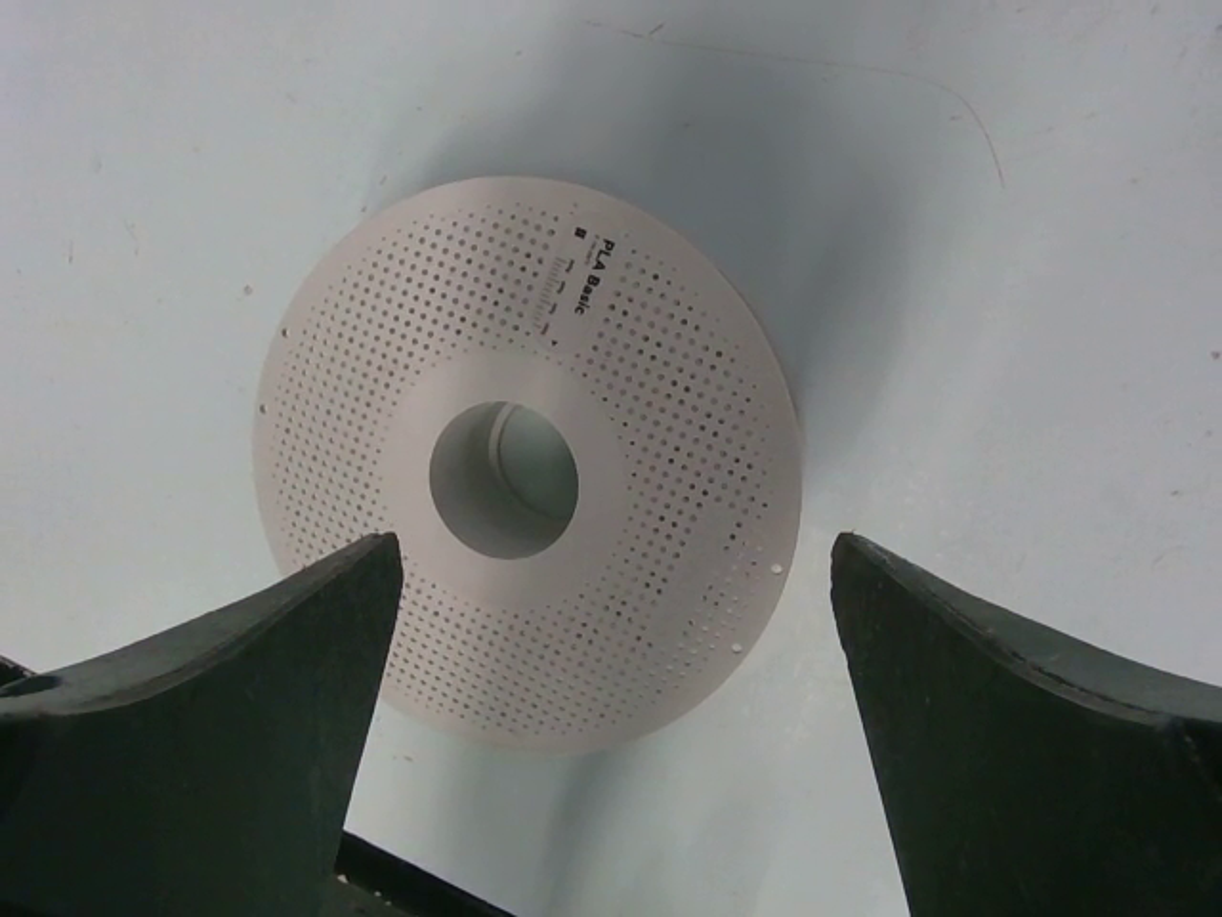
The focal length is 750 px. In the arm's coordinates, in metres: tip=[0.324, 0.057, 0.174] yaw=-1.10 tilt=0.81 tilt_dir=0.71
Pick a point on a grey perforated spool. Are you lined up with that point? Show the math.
Grey perforated spool: pixel (485, 295)
Going straight down, the gripper lands at: (687, 487)
Gap right in the image: about -0.065 m
Gap up in the image: about 0.061 m
Image right, in the arm's axes = (cos(yaw), sin(yaw)) = (cos(-1.10), sin(-1.10)) = (0.454, -0.891)
Image up, in the arm's axes = (-sin(yaw), cos(yaw)) = (0.891, 0.454)
Move = gap right * image right + gap up * image up = -0.065 * (0.454, -0.891) + 0.061 * (0.891, 0.454) = (0.025, 0.086) m
Target = tip + move = (0.324, 0.057) + (0.025, 0.086) = (0.349, 0.143) m
Length of the move = sqrt(0.025^2 + 0.086^2) = 0.090 m
Lined up (within 0.02 m)? 0.090 >= 0.02, so no
